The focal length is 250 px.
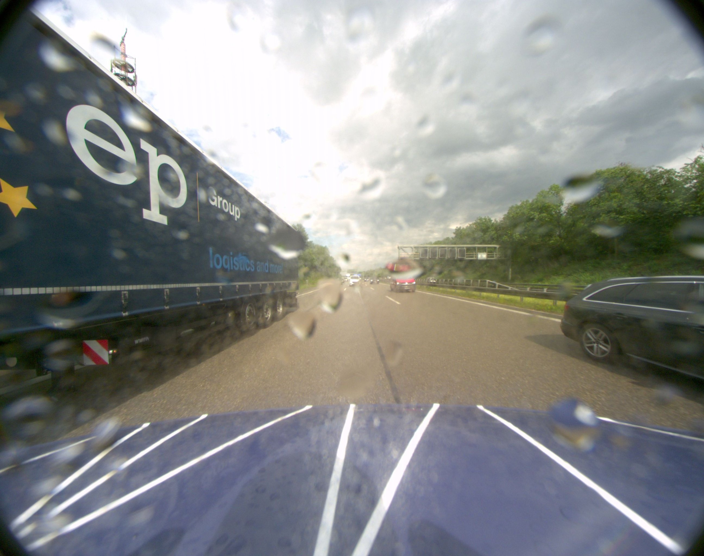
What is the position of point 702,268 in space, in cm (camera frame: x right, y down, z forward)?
(3553, -122, 2517)

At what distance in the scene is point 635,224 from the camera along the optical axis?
33739mm

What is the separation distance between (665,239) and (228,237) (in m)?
46.4

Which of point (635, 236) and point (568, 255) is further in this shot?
point (568, 255)

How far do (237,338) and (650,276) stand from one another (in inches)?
1665

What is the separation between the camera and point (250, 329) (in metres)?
6.76

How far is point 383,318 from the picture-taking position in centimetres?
994

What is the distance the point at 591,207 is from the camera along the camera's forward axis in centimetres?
3626

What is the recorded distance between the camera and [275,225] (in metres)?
9.00

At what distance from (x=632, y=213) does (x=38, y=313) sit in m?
56.2

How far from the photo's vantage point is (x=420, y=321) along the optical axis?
8.97m

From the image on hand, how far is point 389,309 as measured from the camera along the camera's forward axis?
1251cm

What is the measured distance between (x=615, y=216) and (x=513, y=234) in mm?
15678

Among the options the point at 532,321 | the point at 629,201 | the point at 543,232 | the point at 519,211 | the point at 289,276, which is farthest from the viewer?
the point at 519,211

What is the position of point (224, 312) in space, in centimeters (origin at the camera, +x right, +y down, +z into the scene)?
(-303, 75, 582)

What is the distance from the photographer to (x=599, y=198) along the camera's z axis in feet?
117

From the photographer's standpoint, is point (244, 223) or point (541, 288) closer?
point (244, 223)

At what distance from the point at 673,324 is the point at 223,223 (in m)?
7.54

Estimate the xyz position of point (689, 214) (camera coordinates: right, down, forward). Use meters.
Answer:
(35.84, -7.06, 26.34)

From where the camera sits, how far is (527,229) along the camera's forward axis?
4550 centimetres

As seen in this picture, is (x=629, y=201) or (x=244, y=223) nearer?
(x=244, y=223)

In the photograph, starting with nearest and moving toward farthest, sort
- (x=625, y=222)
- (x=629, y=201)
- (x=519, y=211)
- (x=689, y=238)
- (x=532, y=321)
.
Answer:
(x=532, y=321), (x=689, y=238), (x=629, y=201), (x=625, y=222), (x=519, y=211)

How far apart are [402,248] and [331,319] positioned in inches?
1705
